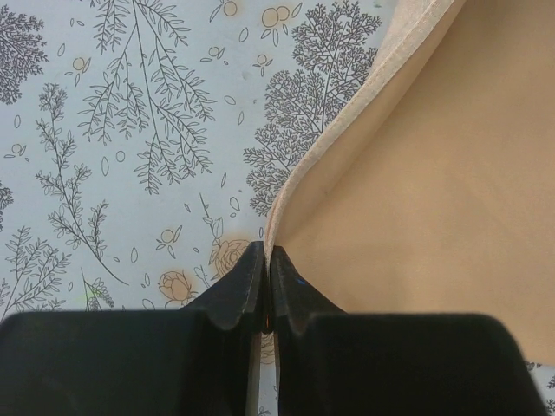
Question: Looking from the camera, how much further away is the hem located at column 288, row 196 than the point at column 95, row 356 (cm)? Digits only.
Answer: 11.2

Question: What depth does the camera see the point at column 441, row 118 at (cm)? Digits only.
Answer: 17.4

Question: Given 12 centimeters, is the point at column 50, row 98 nearer the camera than that?
Answer: No.

Question: distance the point at column 441, row 118 and the hem located at column 288, row 196
[cm] Digits only.
Answer: 9.6

Question: distance from camera to the point at column 184, row 279 (cm)? Digits only.
Answer: 19.8

Question: Checking: how far is the point at column 297, row 107 from my camera right now (cm)? Digits only.
Answer: 19.3

